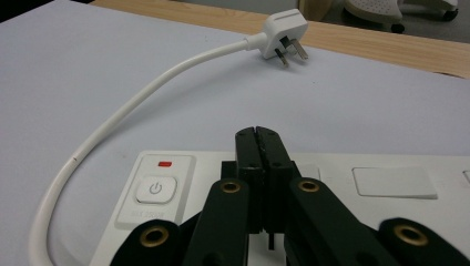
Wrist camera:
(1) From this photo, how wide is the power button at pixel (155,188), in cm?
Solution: 1.3 cm
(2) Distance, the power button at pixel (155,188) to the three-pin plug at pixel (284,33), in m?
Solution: 0.150 m
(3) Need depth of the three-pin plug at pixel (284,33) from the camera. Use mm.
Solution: 189 mm
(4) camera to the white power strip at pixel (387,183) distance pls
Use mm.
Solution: 100 mm
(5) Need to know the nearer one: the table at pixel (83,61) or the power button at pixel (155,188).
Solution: the power button
